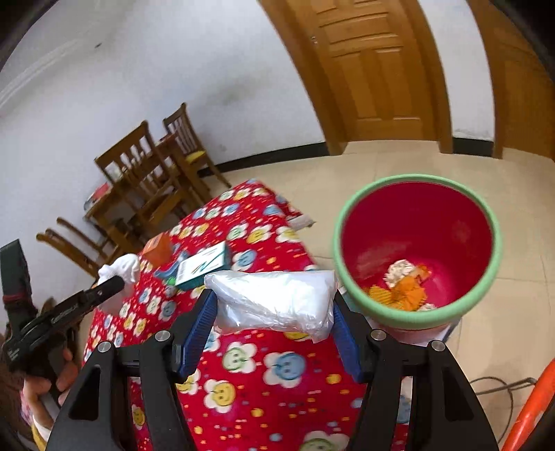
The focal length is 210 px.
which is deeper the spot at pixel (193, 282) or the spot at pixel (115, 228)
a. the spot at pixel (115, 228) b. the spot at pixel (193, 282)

a.

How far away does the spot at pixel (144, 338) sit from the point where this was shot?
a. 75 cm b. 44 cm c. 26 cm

c.

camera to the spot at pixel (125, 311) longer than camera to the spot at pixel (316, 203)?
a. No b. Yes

a.

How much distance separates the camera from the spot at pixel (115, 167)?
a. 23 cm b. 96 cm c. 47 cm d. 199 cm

b.

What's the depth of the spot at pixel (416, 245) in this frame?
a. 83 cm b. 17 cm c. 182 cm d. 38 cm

d.

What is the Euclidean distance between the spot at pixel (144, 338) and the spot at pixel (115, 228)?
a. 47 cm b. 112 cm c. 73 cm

b.

